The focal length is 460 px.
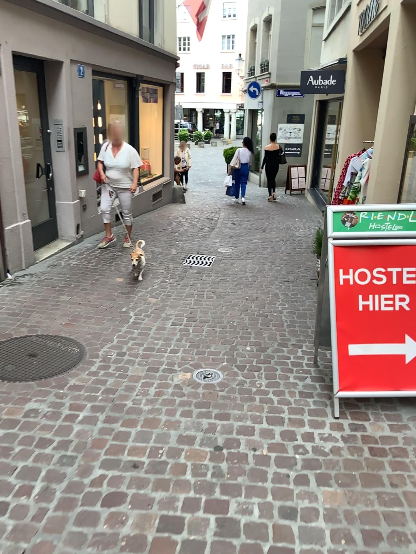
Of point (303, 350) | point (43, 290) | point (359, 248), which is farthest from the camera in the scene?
point (43, 290)

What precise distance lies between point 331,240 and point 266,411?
1.06 meters

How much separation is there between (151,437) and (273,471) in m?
0.66

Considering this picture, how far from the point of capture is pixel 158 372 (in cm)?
312

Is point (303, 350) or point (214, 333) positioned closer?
point (303, 350)

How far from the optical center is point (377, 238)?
2639 millimetres

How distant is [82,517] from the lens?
1.91 metres

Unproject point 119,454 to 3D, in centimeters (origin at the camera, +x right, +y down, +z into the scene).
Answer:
(-44, 91, 229)

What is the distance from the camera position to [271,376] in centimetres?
307

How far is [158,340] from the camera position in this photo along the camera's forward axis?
3.63 m

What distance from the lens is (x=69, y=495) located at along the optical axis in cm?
202

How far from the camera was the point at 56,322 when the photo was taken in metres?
3.86

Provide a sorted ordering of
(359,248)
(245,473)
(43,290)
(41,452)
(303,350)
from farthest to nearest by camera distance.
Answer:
(43,290), (303,350), (359,248), (41,452), (245,473)

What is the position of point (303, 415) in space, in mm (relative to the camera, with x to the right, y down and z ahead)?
(545, 820, 2611)

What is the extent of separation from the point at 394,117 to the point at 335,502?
3575 mm

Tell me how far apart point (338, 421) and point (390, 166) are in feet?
9.39

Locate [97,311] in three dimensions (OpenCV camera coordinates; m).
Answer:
(-0.98, 0.36, 4.12)

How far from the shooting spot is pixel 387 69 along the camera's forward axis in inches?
169

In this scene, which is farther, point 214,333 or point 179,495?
point 214,333

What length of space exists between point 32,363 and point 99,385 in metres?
0.58

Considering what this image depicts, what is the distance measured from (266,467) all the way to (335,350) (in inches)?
31.2

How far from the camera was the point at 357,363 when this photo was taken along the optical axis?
2.65 meters

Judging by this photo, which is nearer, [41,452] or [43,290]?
[41,452]
